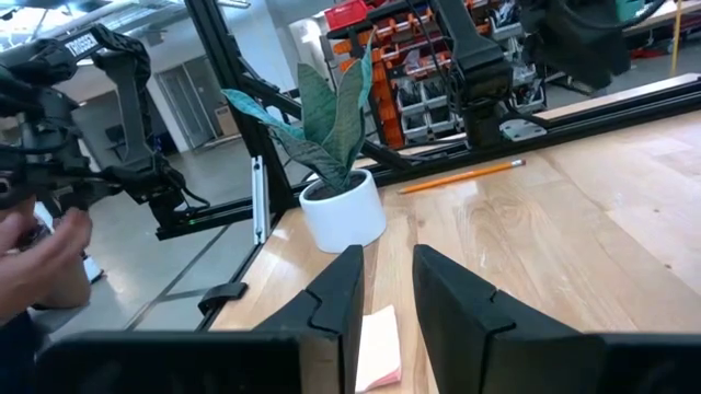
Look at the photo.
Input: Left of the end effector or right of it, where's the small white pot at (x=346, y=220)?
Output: left
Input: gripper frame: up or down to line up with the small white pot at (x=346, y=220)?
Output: down
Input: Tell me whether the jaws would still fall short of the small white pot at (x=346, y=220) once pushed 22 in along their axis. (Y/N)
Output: N
